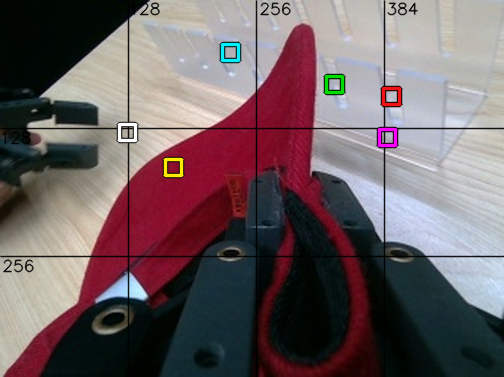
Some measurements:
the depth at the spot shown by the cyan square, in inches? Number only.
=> 10.5
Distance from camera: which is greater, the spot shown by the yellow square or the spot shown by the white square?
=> spot shown by the white square
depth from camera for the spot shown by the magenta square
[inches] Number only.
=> 8.8
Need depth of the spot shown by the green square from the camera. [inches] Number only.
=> 8.4
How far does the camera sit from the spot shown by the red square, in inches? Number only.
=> 7.7
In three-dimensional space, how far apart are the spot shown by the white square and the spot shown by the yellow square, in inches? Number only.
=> 5.1
